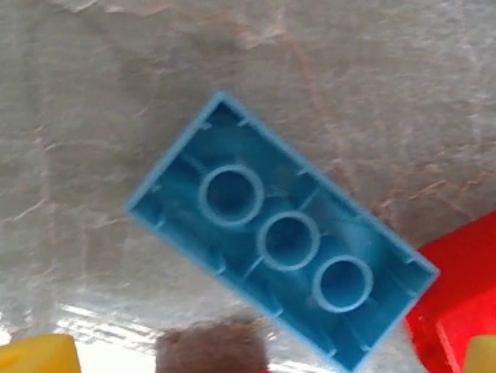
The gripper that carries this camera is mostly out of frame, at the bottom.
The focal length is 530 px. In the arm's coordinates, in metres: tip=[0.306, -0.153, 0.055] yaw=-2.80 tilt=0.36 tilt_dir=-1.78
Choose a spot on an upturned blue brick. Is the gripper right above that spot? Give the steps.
Upturned blue brick: pixel (283, 240)
Where the gripper would land: (251, 310)
Offset right in the picture: about 0.008 m
Offset up in the picture: about 0.014 m
Picture right, in the arm's axes = (cos(yaw), sin(yaw)) = (cos(-2.80), sin(-2.80)) = (-0.942, -0.335)
Picture up, in the arm's axes = (-sin(yaw), cos(yaw)) = (0.335, -0.942)
Move = offset right * picture right + offset up * picture up = 0.008 * (-0.942, -0.335) + 0.014 * (0.335, -0.942) = (-0.003, -0.016) m
Target = tip + move = (0.306, -0.153) + (-0.003, -0.016) = (0.303, -0.169) m
Distance to move = sqrt((-0.003)^2 + (-0.016)^2) = 0.016 m
Lined up (within 0.02 m)? 0.016 < 0.02, so yes
